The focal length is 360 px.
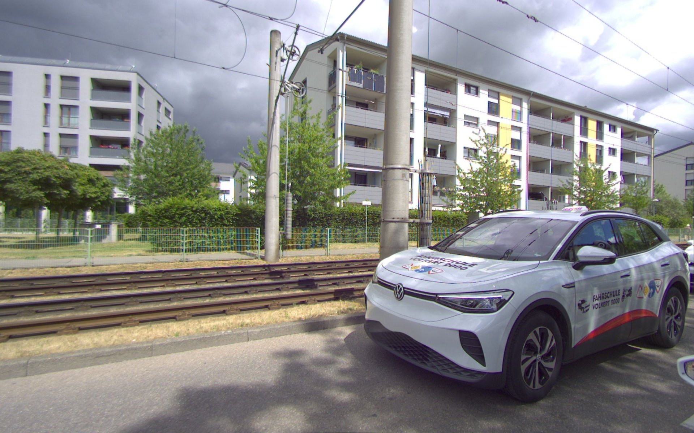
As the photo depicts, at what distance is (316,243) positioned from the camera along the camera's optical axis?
1695cm

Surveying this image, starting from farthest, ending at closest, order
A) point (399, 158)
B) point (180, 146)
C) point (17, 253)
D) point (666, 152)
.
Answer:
point (666, 152)
point (180, 146)
point (17, 253)
point (399, 158)

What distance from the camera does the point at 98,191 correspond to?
1975 centimetres

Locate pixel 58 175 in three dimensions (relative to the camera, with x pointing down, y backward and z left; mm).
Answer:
(-1905, -16160, 13231)

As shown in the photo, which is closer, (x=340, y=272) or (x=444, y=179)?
(x=340, y=272)

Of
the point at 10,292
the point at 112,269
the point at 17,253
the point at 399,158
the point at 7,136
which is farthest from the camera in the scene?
the point at 7,136

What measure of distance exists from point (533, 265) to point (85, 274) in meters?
10.2

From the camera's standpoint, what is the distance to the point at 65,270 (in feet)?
31.4

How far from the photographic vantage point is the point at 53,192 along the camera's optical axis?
50.9 ft

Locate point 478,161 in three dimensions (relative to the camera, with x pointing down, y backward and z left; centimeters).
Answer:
(-448, -2888, -1047)

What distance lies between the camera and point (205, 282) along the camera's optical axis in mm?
8597

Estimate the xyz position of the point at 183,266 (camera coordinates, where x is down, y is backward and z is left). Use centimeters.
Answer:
(129, -1009, 471)

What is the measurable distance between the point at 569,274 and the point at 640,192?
46085 mm

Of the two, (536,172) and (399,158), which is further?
(536,172)

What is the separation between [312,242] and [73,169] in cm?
1166

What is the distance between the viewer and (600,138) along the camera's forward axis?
41.9 meters

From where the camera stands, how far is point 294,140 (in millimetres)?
16096

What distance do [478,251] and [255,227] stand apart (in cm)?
1020

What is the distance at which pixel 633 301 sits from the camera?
3850 millimetres

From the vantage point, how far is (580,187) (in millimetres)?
33752

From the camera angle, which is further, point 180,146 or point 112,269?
point 180,146

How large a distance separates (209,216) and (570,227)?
1332 cm

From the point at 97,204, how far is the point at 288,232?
1375 centimetres
